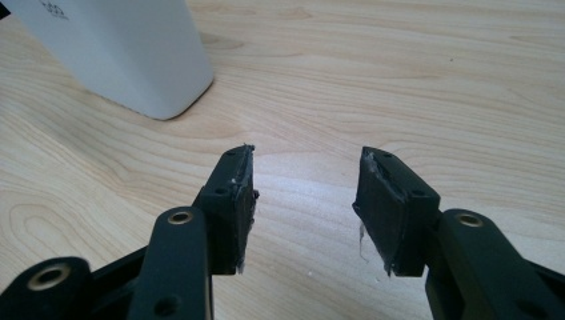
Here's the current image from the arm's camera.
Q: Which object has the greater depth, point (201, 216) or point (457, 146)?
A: Point (457, 146)
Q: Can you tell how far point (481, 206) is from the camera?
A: 0.15 metres
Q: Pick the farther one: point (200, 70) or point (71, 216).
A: Point (200, 70)
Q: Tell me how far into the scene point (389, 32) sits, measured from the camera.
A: 0.26 metres
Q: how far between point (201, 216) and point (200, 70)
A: 0.19 metres
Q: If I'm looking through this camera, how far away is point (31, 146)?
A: 0.25 metres
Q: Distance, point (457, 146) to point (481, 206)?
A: 0.04 metres
